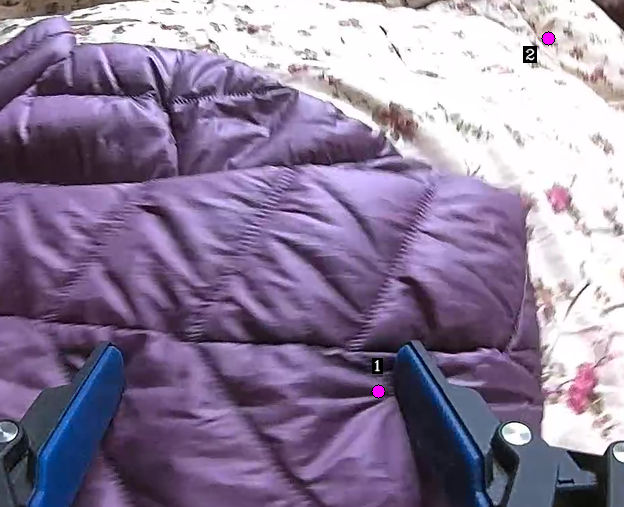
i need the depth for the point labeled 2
It's 0.554 metres away.
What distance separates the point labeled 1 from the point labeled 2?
About 0.697 metres.
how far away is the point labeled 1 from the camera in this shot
About 0.117 metres.
